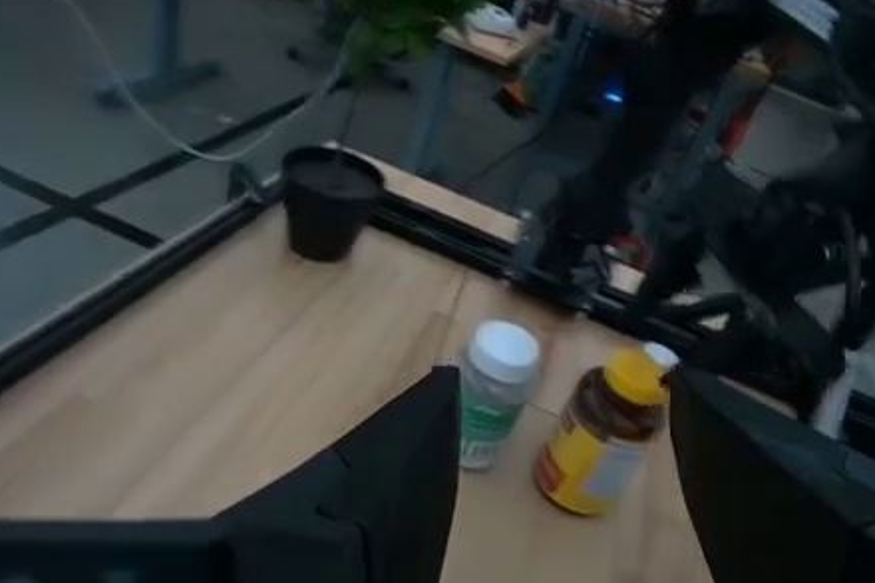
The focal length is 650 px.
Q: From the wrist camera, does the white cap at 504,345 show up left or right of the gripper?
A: left
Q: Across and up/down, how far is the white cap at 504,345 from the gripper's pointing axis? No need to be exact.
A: left 2 cm, then down 14 cm
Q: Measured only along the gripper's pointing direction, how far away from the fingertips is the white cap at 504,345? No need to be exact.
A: 34 cm
